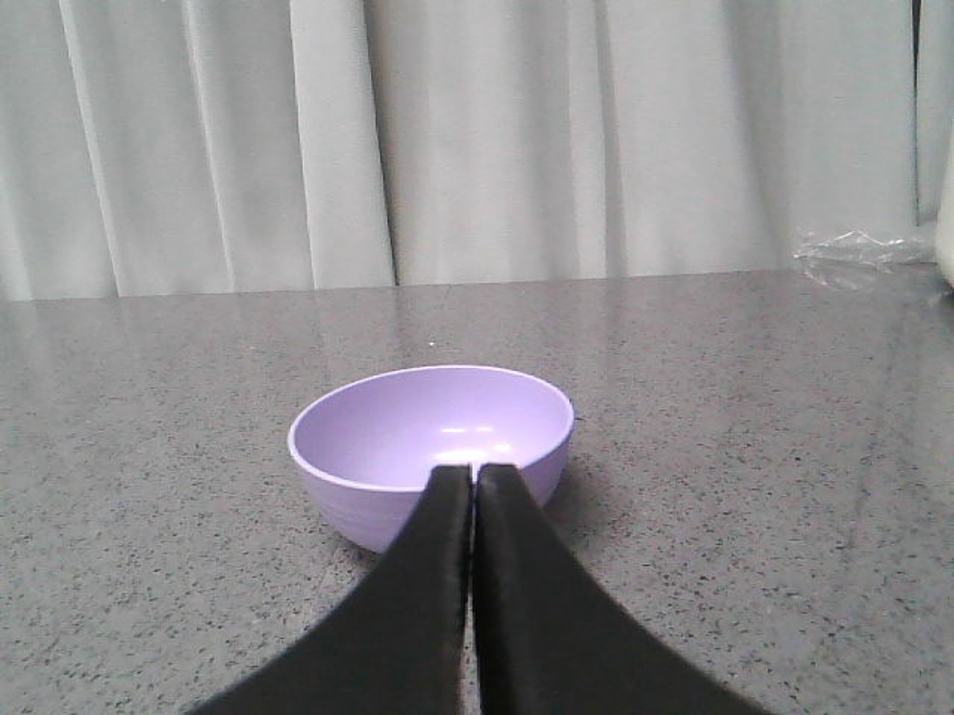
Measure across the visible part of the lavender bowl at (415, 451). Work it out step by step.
Real span ≈ 12.5 cm
Endpoints: (304, 484), (570, 406)
Span in pixels = √((570 − 304)² + (484 − 406)²) = 277 px
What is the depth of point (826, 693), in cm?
25.1
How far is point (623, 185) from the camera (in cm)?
79.1
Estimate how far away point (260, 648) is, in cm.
29.0
